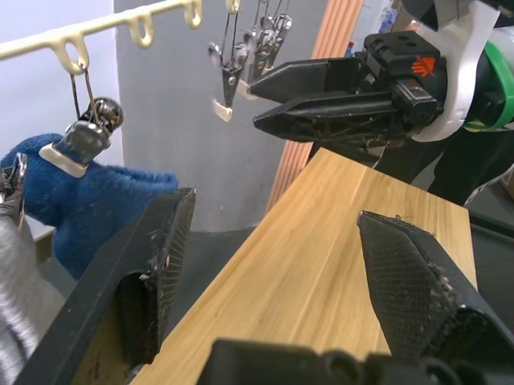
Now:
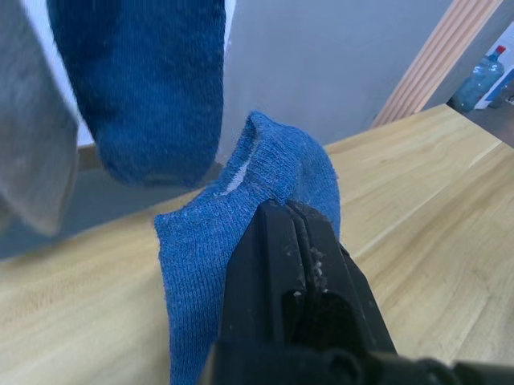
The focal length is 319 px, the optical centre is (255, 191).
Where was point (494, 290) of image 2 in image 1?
hidden
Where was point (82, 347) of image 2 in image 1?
out of view
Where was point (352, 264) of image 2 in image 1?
on the gripper
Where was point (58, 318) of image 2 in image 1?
out of view
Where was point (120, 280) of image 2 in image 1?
out of view
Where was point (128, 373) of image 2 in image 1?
out of view
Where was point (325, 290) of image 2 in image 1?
on the gripper
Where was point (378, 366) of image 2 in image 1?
on the gripper
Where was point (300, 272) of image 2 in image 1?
on the gripper
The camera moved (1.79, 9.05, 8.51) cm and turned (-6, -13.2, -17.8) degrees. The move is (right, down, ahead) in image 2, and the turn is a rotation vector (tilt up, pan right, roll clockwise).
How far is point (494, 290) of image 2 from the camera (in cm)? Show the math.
In image 1: hidden, so can't triangulate
Depth by eye ≈ 23.2 cm
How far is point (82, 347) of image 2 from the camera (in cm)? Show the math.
In image 1: out of view, so can't triangulate
Depth by eye ≈ 15.7 cm
